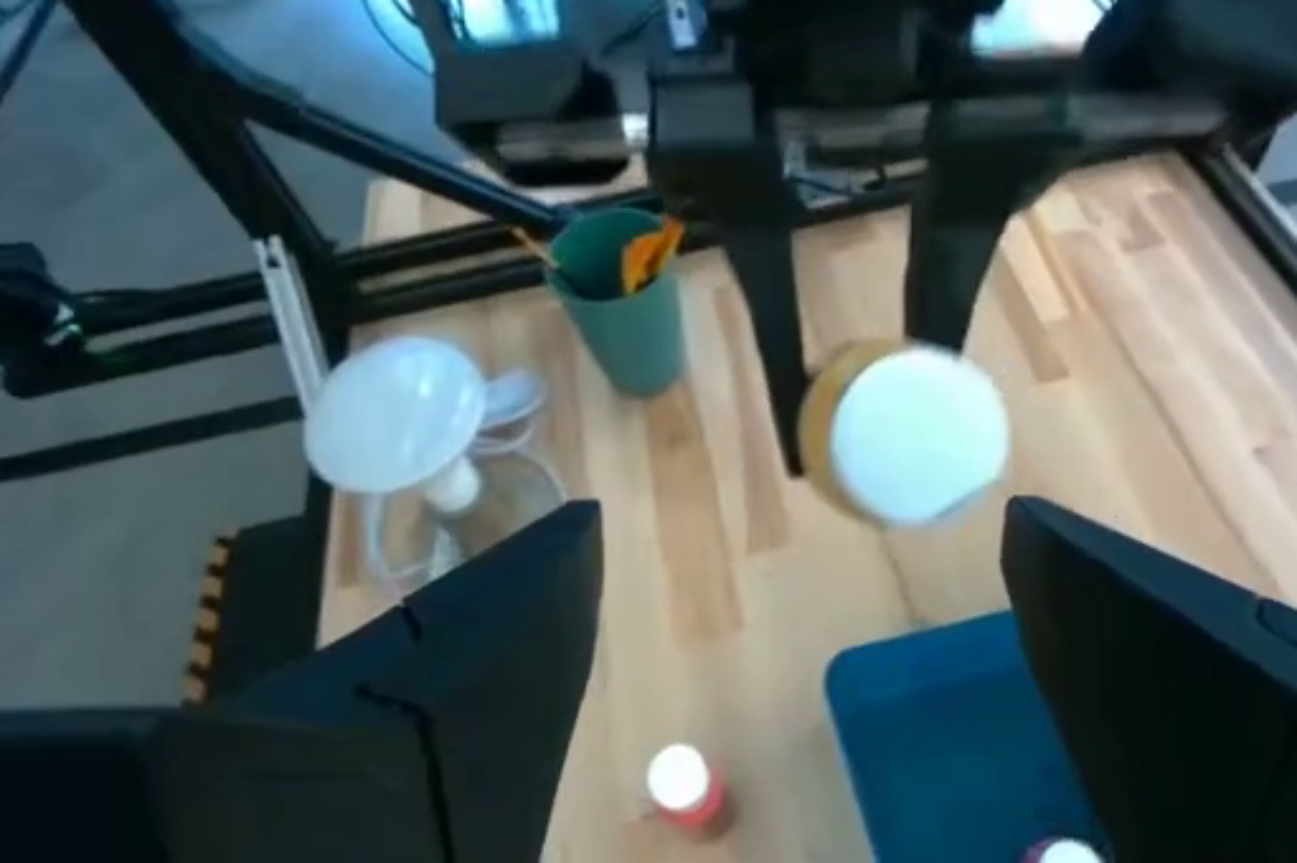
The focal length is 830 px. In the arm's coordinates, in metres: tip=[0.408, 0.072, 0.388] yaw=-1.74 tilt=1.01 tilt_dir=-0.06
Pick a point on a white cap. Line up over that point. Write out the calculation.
White cap: at (920, 417)
Where the gripper would land: below the image
Offset right in the image: about 0.015 m
Offset up in the image: about 0.021 m
Image right, in the arm's axes = (cos(yaw), sin(yaw)) = (cos(-1.74), sin(-1.74)) = (-0.168, -0.986)
Image up, in the arm's axes = (-sin(yaw), cos(yaw)) = (0.986, -0.168)
Move = offset right * image right + offset up * image up = 0.015 * (-0.168, -0.986) + 0.021 * (0.986, -0.168) = (0.018, -0.018) m
Goal = tip + move = (0.408, 0.072) + (0.018, -0.018) = (0.426, 0.054) m
Length of the move = sqrt(0.018^2 + (-0.018)^2) = 0.025 m
Already lined up (within 0.02 m)? 0.025 >= 0.02, so no
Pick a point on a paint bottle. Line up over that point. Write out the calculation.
Paint bottle: at (689, 795)
Where the gripper would land: below the image
Offset right in the image: about -0.087 m
Offset up in the image: about 0.028 m
Image right, in the arm's axes = (cos(yaw), sin(yaw)) = (cos(-1.74), sin(-1.74)) = (-0.168, -0.986)
Image up, in the arm's axes = (-sin(yaw), cos(yaw)) = (0.986, -0.168)
Move = offset right * image right + offset up * image up = -0.087 * (-0.168, -0.986) + 0.028 * (0.986, -0.168) = (0.042, 0.081) m
Goal = tip + move = (0.408, 0.072) + (0.042, 0.081) = (0.450, 0.153) m
Length of the move = sqrt(0.042^2 + 0.081^2) = 0.091 m
Already lined up (within 0.02 m)? 0.091 >= 0.02, so no
